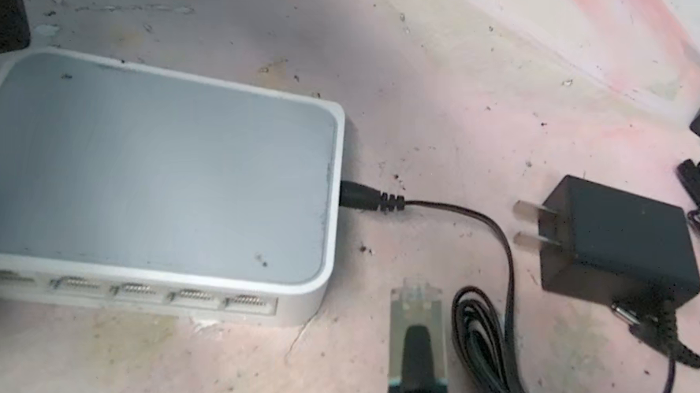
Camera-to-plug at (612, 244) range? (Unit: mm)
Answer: 185
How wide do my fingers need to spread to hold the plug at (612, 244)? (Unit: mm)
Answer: 40
